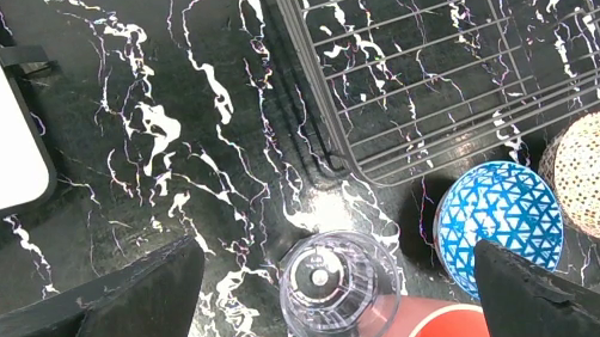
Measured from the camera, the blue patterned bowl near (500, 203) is 0.397 m away.
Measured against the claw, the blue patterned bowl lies right.
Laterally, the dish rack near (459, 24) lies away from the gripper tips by 0.110 m to the right.
